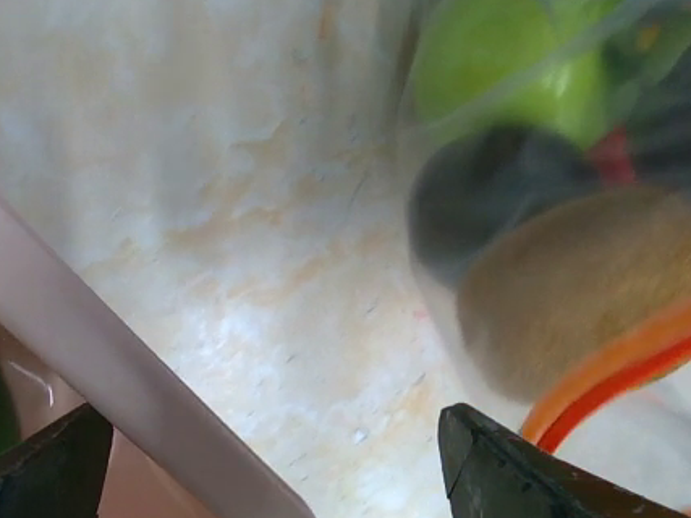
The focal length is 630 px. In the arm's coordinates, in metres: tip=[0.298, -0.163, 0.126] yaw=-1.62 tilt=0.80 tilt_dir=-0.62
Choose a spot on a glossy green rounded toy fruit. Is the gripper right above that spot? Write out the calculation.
Glossy green rounded toy fruit: pixel (507, 23)
Where the gripper would land: (140, 333)
Gap right in the picture ≈ 0.122 m
Gap up in the picture ≈ 0.111 m
Picture right, in the arm's axes = (cos(yaw), sin(yaw)) = (cos(-1.62), sin(-1.62)) = (-0.049, -0.999)
Picture up, in the arm's axes = (-sin(yaw), cos(yaw)) = (0.999, -0.049)
Move = gap right × picture right + gap up × picture up = 0.122 × (-0.049, -0.999) + 0.111 × (0.999, -0.049) = (0.105, -0.127) m
New position = tip + move = (0.298, -0.163) + (0.105, -0.127) = (0.403, -0.290) m
Length of the move = √(0.105² + (-0.127)²) = 0.165 m
Lined up (within 0.02 m)? 0.165 ≥ 0.02, so no
